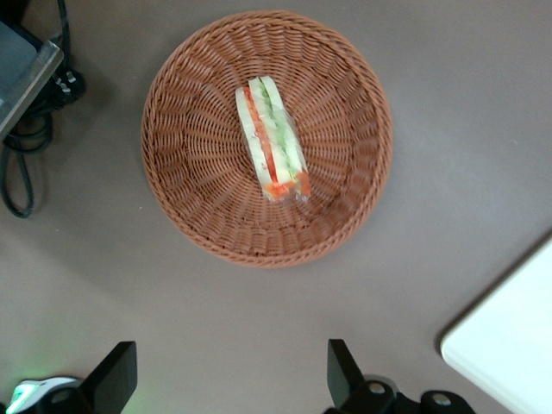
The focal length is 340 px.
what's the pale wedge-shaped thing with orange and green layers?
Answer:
it's a sandwich in clear wrapping.
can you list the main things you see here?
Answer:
wicker basket, wrapped sandwich, black cables, white flat object, gripper fingers
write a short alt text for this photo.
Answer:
a wrapped sandwich sits in a round woven basket on a plain grey surface, seen from above.
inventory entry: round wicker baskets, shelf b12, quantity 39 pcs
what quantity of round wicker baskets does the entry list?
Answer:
the entry lists 39 pcs.
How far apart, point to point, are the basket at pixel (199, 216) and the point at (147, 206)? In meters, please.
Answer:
0.093
